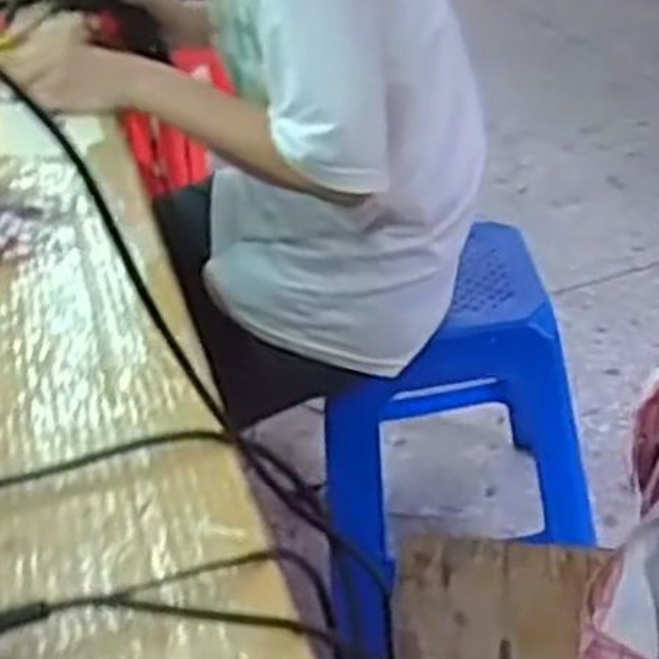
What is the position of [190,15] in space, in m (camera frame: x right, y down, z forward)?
(-0.146, -0.336, 1.120)

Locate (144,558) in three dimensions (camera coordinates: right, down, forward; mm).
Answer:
(-77, 97, 472)

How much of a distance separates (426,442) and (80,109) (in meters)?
0.868

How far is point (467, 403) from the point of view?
162.1 centimetres

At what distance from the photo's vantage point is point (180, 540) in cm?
47.7

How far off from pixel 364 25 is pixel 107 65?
0.238 metres

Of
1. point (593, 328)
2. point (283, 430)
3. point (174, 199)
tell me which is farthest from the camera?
point (593, 328)

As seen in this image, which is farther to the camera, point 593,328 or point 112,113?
point 593,328

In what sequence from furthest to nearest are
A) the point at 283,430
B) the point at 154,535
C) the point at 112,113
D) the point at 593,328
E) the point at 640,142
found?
the point at 640,142, the point at 593,328, the point at 283,430, the point at 112,113, the point at 154,535

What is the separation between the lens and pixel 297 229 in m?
1.070

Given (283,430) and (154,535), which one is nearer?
(154,535)

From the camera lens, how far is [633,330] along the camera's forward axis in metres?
1.879

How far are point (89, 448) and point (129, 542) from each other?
0.255ft

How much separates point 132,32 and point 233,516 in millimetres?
731

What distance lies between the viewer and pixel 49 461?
543mm

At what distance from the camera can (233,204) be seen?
115.7 centimetres

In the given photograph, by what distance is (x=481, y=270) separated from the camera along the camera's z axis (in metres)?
1.276

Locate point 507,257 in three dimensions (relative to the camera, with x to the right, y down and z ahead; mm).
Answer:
(224, -91, 1289)

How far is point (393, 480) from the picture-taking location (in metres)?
1.601

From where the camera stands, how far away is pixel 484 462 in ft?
5.376

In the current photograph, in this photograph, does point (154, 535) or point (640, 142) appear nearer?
point (154, 535)

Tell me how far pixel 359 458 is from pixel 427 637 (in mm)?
452

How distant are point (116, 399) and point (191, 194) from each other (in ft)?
2.180
